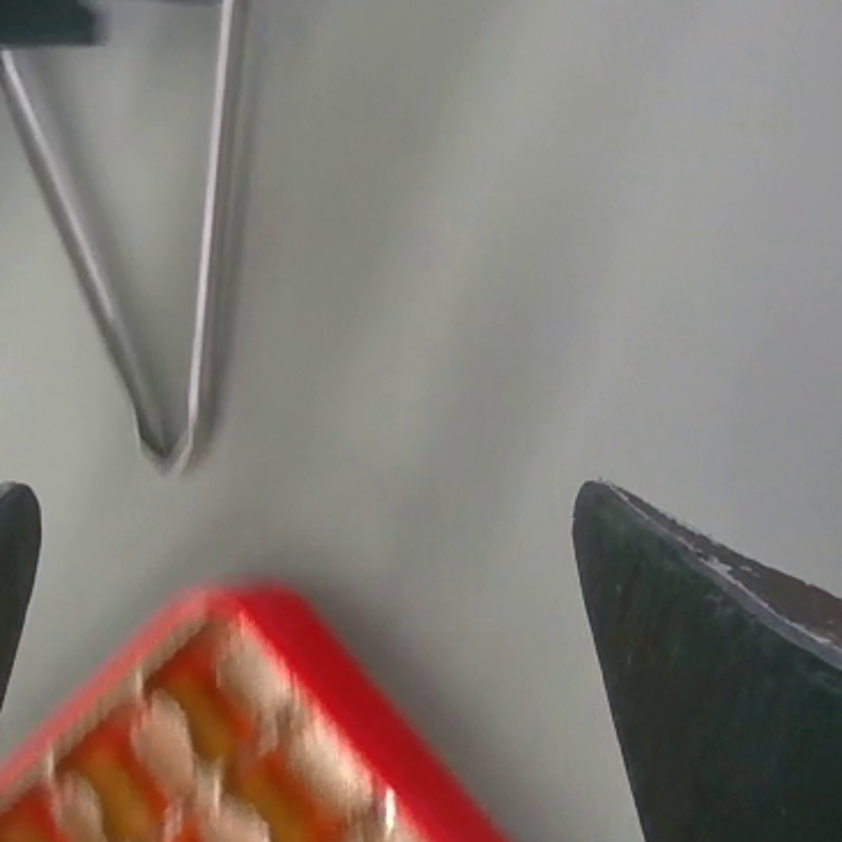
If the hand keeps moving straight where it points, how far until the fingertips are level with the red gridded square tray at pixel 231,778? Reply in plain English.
About 1.8cm.

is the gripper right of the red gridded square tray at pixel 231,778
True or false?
True.

